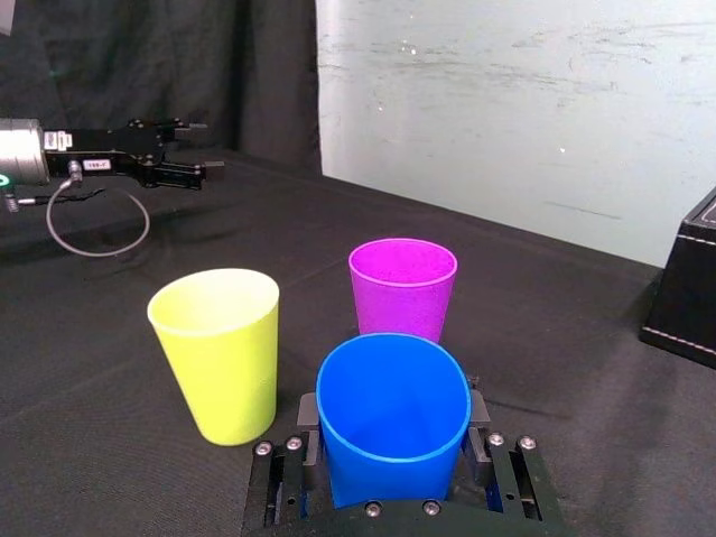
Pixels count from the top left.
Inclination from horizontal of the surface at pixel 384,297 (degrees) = 85
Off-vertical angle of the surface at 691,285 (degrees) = 1
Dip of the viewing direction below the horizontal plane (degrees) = 27
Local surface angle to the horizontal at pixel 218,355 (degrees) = 83
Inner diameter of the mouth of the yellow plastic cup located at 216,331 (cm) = 6.0
